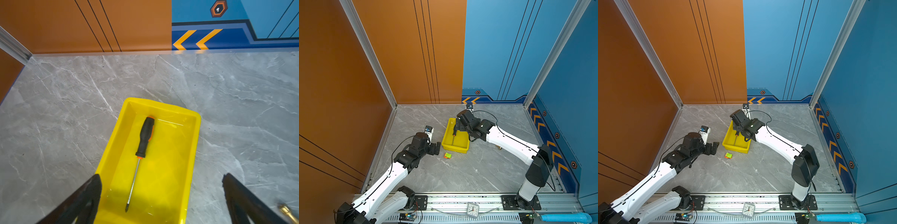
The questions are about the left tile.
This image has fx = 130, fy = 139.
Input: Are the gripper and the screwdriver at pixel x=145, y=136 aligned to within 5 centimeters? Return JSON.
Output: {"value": false}
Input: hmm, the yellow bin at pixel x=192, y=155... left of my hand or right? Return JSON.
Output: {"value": "right"}
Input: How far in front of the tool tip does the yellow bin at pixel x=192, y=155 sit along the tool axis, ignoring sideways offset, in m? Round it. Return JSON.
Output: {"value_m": 0.11}
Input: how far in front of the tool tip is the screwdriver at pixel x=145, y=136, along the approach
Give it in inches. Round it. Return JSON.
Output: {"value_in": 7}
